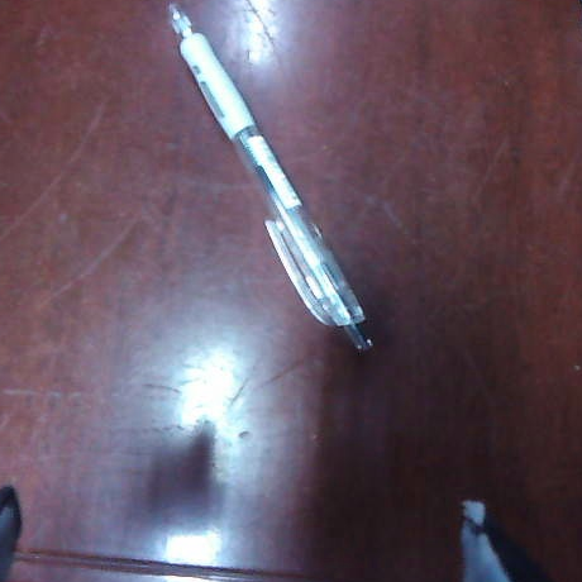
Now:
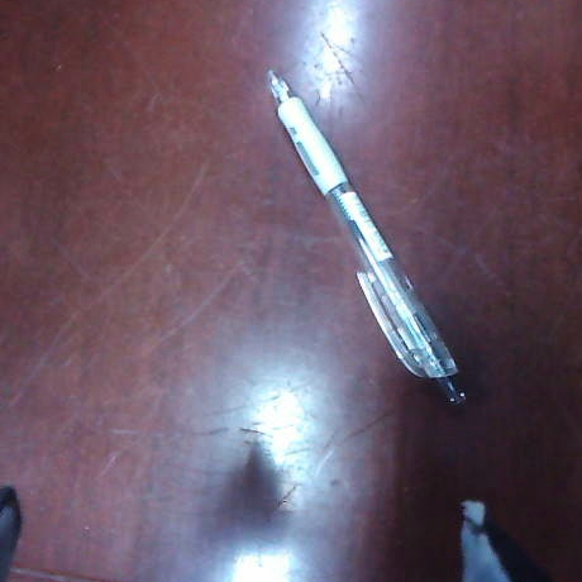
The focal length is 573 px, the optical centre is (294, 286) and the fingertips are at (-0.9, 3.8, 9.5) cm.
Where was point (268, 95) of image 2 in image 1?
[170, 30]
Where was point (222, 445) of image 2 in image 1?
[124, 402]
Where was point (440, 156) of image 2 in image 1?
[349, 102]
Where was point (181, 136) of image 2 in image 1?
[75, 73]
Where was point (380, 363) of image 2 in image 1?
[288, 313]
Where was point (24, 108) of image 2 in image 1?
out of view
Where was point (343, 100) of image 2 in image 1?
[250, 39]
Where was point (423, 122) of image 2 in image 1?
[333, 66]
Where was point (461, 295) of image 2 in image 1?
[369, 243]
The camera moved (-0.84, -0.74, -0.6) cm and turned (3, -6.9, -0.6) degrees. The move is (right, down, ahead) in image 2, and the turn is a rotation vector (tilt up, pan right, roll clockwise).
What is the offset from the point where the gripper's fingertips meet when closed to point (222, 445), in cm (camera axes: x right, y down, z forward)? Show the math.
Same point in image 1: (124, 402)
Lens distortion: small
With the camera's turn undone = (124, 402) rotated by (-3, 6.9, 0.6) degrees = (194, 428)
Parallax in x = 194 − 222 = -28 px
Pixels from centre = 194 − 294 = -100 px
Depth = (focal length × move right − pixels from centre × move ahead) ÷ parallax = (573 × (-0.84) − (-100) × (-0.6)) ÷ (-28) = (-481.32 − 60) ÷ (-28) = -541.32 ÷ (-28) = 19.3 cm
Right of the camera = (x − centre x) × depth ÷ focal length = (222 − 294) × 19.3 ÷ 573 = -2.4 cm
Down from the camera = (y − centre y) × depth ÷ focal length = (445 − 286) × 19.3 ÷ 573 = 5.4 cm
From the fingertips = (right, down, depth) − fingertips = (-2.4, 5.4, 19.3) − (-0.9, 3.8, 9.5) = (-1.5, 1.6, 9.8) cm
Would the fingertips close on that exact spot? no
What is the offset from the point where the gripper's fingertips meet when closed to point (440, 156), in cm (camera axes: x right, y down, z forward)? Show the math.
Same point in image 1: (349, 102)
Lens distortion: small
With the camera's turn undone = (349, 102) rotated by (-3, 6.9, 0.6) degrees = (420, 132)
Parallax in y = 132 − 156 = -24 px
Pixels from centre = 132 − 286 = -154 px
Depth = (focal length × move down − pixels from centre × move ahead) ÷ parallax = (573 × (-0.74) − (-154) × (-0.6)) ÷ (-24) = (-424.02 − 92.4) ÷ (-24) = -516.42 ÷ (-24) = 21.5 cm
Right of the camera = (x − centre x) × depth ÷ focal length = (440 − 294) × 21.5 ÷ 573 = 5.5 cm
Down from the camera = (y − centre y) × depth ÷ focal length = (156 − 286) × 21.5 ÷ 573 = -4.9 cm
From the fingertips = (right, down, depth) − fingertips = (5.5, -4.9, 21.5) − (-0.9, 3.8, 9.5) = (6.4, -8.7, 12.0) cm
Would the fingertips close on that exact spot? no
